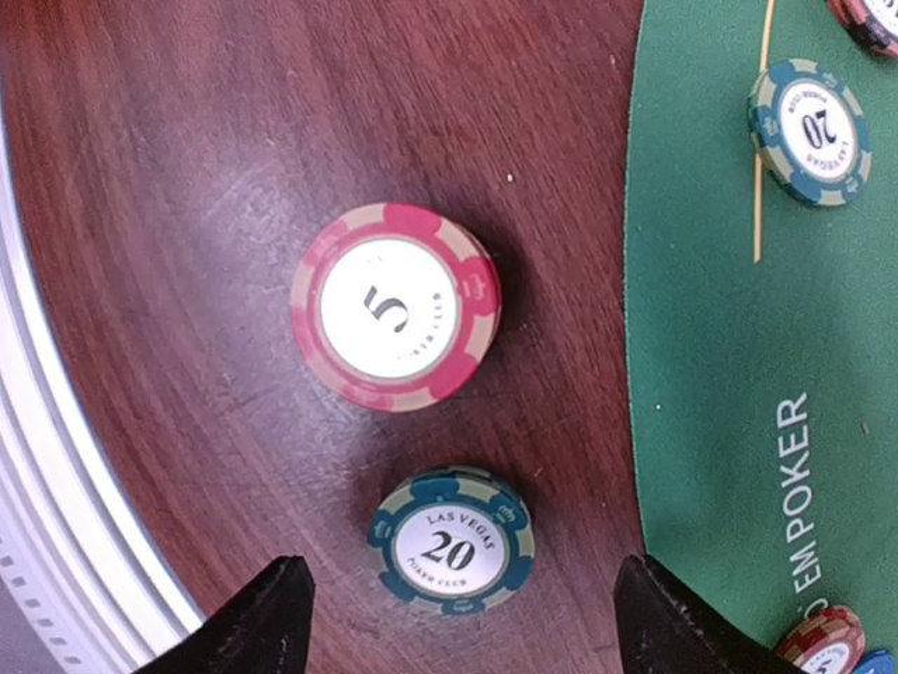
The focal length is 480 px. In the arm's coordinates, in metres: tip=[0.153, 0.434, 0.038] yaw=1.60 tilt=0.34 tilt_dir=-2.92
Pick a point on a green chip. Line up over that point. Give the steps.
Green chip: at (453, 542)
Going straight down, the gripper lands at: (467, 561)
Offset right in the image ≈ -0.003 m
Offset up in the image ≈ 0.005 m
Image right, in the arm's axes = (cos(yaw), sin(yaw)) = (cos(1.60), sin(1.60)) = (-0.029, 1.000)
Image up, in the arm's axes = (-sin(yaw), cos(yaw)) = (-1.000, -0.029)
Move = offset right · image right + offset up · image up = -0.003 · (-0.029, 1.000) + 0.005 · (-1.000, -0.029) = (-0.005, -0.003) m
Target = tip + move = (0.153, 0.434) + (-0.005, -0.003) = (0.148, 0.431) m
Distance to move = √((-0.005)² + (-0.003)²) = 0.006 m
Lined up to begin with (within 0.02 m)? 0.006 < 0.02, so yes
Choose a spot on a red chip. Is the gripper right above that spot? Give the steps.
Red chip: at (396, 306)
Going straight down, the gripper lands at: (467, 561)
Offset right in the image ≈ -0.011 m
Offset up in the image ≈ 0.059 m
Image right, in the arm's axes = (cos(yaw), sin(yaw)) = (cos(1.60), sin(1.60)) = (-0.029, 1.000)
Image up, in the arm's axes = (-sin(yaw), cos(yaw)) = (-1.000, -0.029)
Move = offset right · image right + offset up · image up = -0.011 · (-0.029, 1.000) + 0.059 · (-1.000, -0.029) = (-0.059, -0.013) m
Target = tip + move = (0.153, 0.434) + (-0.059, -0.013) = (0.094, 0.421) m
Distance to move = √((-0.059)² + (-0.013)²) = 0.060 m
Lined up (within 0.02 m)? 0.060 ≥ 0.02, so no
